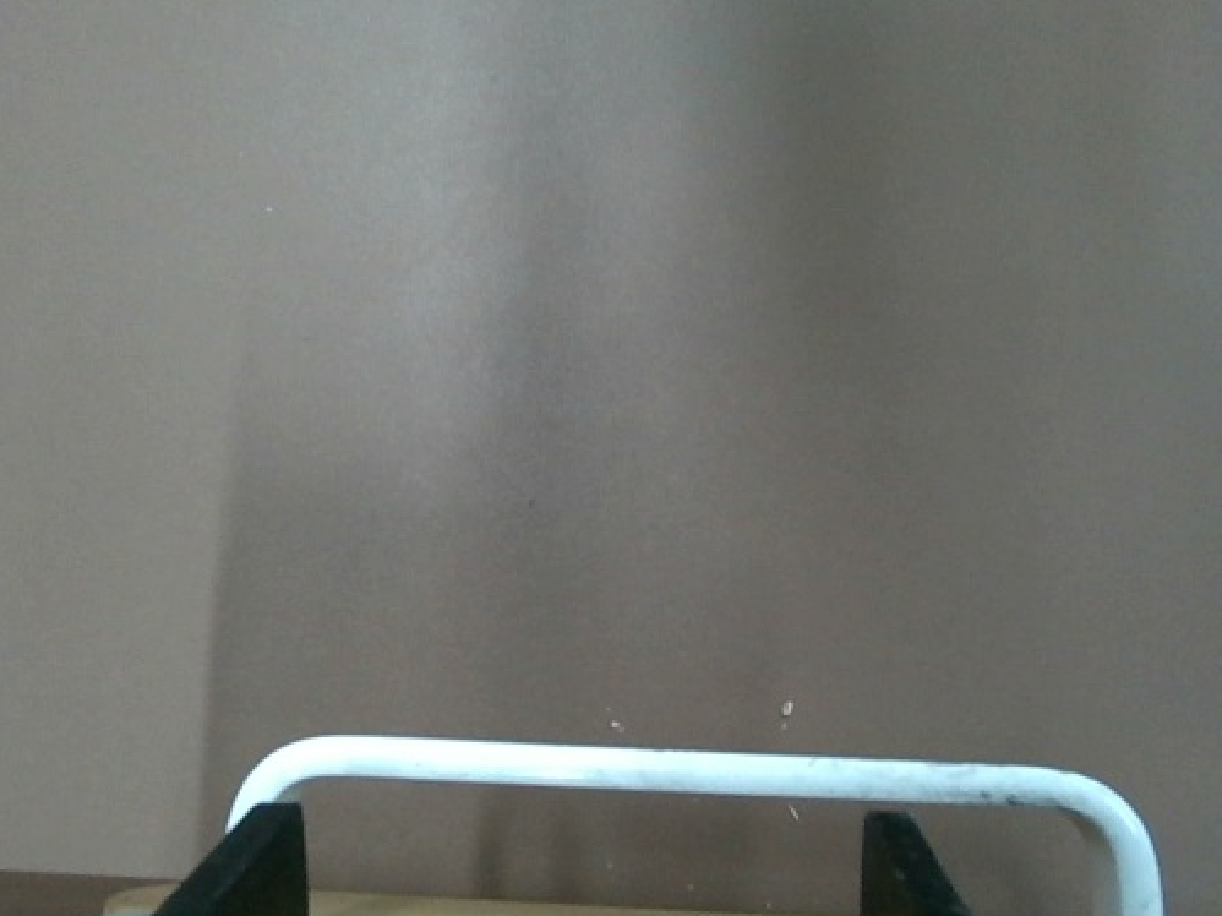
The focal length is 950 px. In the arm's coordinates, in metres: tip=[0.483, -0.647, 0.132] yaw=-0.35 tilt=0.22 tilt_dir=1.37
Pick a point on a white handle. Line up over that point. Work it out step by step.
White handle: at (684, 767)
Where the gripper would land: (626, 754)
Offset right in the image ≈ 0.018 m
Offset up in the image ≈ 0.011 m
Image right, in the arm's axes = (cos(yaw), sin(yaw)) = (cos(-0.35), sin(-0.35)) = (0.939, -0.343)
Image up, in the arm's axes = (-sin(yaw), cos(yaw)) = (0.343, 0.939)
Move = offset right × image right + offset up × image up = 0.018 × (0.939, -0.343) + 0.011 × (0.343, 0.939) = (0.021, 0.004) m
New position = tip + move = (0.483, -0.647) + (0.021, 0.004) = (0.504, -0.643) m
Distance to move = √(0.021² + 0.004²) = 0.021 m
Lined up already (within 0.02 m)? 0.021 ≥ 0.02, so no
